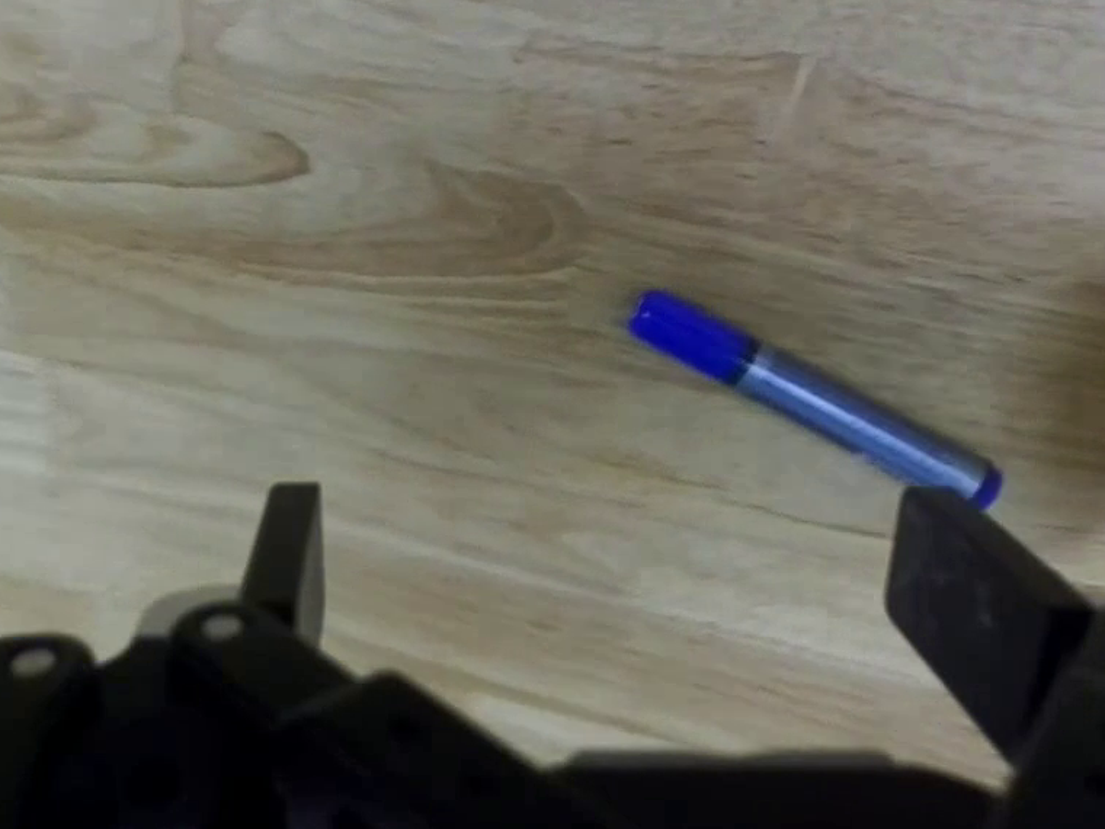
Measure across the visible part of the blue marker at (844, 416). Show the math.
Physical span ≈ 12.8 cm
Edges: (635, 305), (996, 497)
Apparent span = √((996 − 635)² + (497 − 305)²) = 409 px
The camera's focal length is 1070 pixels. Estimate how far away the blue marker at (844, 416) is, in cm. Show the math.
Depth = focal length × physical span ÷ apparent span = 1070 × 12.8 ÷ 409 = 33.5 cm
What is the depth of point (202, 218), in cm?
37.5
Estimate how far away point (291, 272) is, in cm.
37.6
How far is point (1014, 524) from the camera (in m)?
0.356
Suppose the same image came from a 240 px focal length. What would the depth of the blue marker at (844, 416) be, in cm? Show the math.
Depth = focal length × physical span ÷ apparent span = 240 × 12.8 ÷ 409 = 7.5 cm
